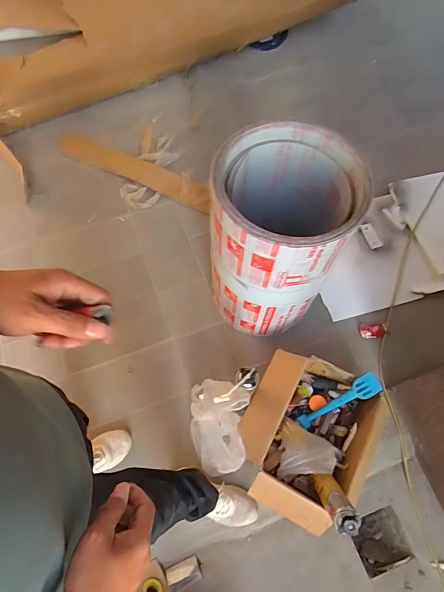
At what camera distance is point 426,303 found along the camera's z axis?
1.444m

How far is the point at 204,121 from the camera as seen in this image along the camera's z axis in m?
1.790

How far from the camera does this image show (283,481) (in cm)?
113.1

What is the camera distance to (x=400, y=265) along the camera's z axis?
59.64 inches

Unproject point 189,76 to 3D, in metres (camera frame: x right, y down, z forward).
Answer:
(-0.168, -1.131, 1.944)

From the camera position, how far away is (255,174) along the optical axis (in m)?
1.079

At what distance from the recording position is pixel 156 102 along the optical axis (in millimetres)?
1825

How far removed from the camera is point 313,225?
1.147 metres

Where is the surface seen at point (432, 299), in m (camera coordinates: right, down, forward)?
(0.805, 0.012, 1.444)

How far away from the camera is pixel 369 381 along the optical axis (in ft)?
3.767

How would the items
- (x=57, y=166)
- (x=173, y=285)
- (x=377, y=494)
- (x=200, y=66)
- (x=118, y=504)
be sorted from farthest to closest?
(x=200, y=66)
(x=57, y=166)
(x=173, y=285)
(x=377, y=494)
(x=118, y=504)

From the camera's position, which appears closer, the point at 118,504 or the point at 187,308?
the point at 118,504

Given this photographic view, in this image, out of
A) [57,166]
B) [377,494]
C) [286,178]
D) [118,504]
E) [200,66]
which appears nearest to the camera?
[118,504]

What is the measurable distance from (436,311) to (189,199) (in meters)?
1.082

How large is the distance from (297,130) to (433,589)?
1394 millimetres

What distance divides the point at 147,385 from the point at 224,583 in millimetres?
641

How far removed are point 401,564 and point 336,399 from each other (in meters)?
0.544

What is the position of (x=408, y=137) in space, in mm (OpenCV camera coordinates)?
(861, -733, 1742)

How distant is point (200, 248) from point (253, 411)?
70.0cm

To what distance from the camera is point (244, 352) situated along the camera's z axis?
1369 mm

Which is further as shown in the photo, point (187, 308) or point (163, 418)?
point (187, 308)

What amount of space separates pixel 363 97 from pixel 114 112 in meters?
1.193

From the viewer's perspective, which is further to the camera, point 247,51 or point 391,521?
point 247,51
